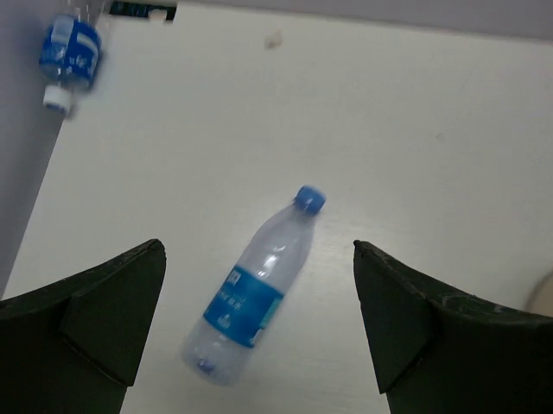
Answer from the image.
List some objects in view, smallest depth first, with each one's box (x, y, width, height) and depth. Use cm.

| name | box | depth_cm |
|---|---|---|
| plastic water bottle | [181, 186, 145, 200] | 33.0 |
| beige round object | [527, 274, 26, 43] | 37.0 |
| plastic water bottle | [39, 0, 66, 115] | 42.2 |

